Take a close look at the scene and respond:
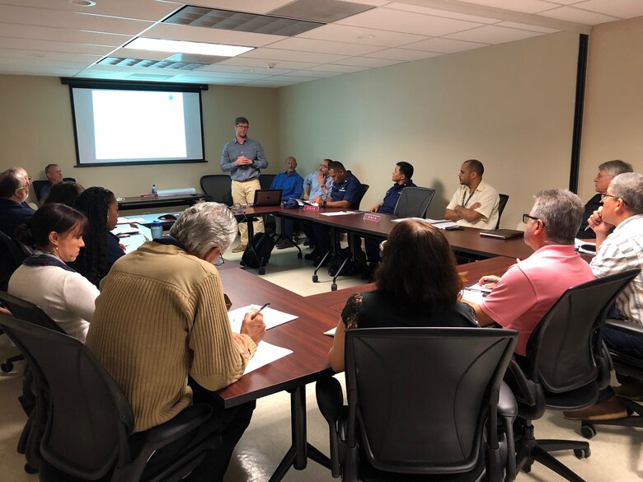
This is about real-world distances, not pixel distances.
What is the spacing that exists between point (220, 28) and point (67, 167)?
13.9ft

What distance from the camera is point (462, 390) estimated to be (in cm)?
133

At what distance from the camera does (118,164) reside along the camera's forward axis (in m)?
7.35

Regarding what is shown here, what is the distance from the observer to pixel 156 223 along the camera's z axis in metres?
4.25

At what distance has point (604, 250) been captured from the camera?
218 centimetres

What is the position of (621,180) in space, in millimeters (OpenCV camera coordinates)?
(1412, -283, 2275)

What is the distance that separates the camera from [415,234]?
139 centimetres

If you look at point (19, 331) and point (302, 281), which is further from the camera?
point (302, 281)

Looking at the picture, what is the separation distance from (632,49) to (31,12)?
4.60 meters

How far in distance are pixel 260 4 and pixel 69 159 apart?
16.2ft

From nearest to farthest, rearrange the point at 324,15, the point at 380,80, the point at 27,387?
the point at 27,387 → the point at 324,15 → the point at 380,80

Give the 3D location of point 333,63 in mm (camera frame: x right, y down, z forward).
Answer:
(147, -2184, 5965)

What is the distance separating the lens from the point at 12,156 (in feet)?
21.9

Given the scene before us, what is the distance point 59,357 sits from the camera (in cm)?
129

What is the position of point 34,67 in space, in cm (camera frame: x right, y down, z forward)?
(-349, -211, 588)

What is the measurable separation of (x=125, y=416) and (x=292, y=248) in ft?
17.7

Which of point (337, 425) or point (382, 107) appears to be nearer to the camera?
point (337, 425)

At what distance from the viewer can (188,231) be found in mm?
1594

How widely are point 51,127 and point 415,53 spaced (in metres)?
5.14

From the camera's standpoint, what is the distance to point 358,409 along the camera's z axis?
4.56ft

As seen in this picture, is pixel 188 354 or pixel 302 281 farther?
pixel 302 281

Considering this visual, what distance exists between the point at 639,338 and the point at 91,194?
261cm

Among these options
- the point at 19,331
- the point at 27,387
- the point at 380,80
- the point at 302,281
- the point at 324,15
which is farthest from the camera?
the point at 380,80
